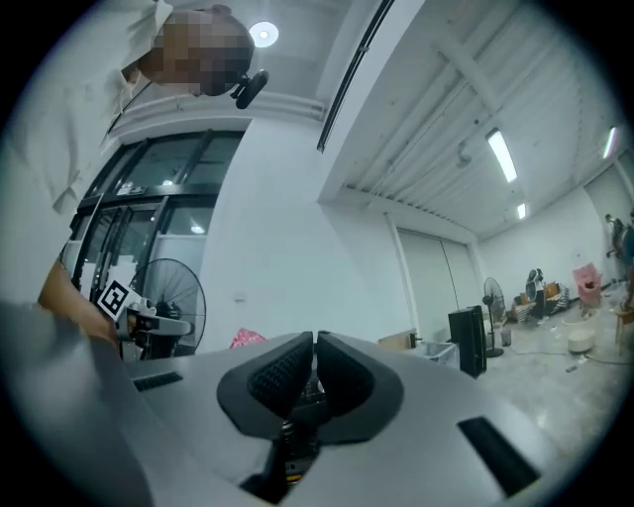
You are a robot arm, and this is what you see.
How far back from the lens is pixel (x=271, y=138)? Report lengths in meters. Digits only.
2.184
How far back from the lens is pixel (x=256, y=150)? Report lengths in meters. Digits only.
1.964
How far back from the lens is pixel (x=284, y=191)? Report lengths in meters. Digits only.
1.810
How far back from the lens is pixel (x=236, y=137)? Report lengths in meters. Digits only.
2.610
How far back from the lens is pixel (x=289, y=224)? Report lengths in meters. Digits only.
1.655
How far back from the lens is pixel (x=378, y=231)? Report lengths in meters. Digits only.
2.079
